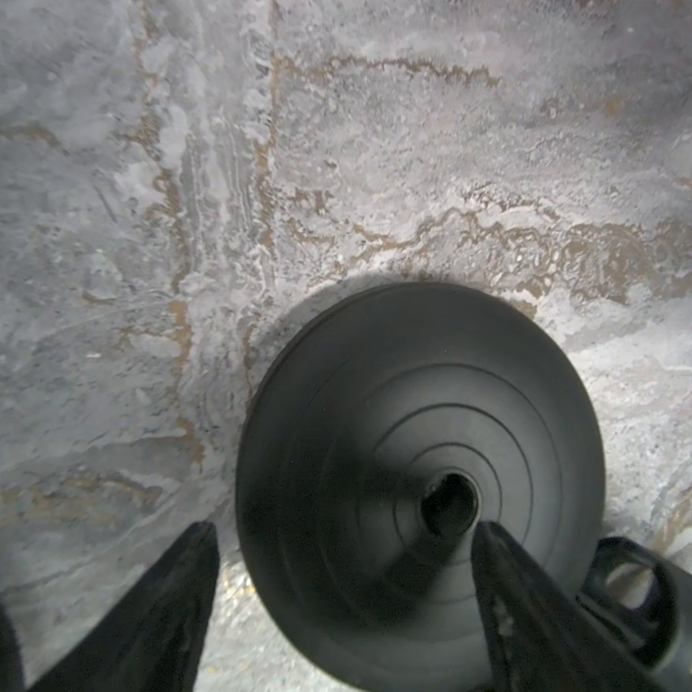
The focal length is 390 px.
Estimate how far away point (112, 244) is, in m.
0.111
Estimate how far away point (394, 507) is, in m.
0.106
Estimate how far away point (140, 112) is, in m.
0.112
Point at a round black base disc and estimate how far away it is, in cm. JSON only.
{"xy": [422, 424], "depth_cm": 10.9}
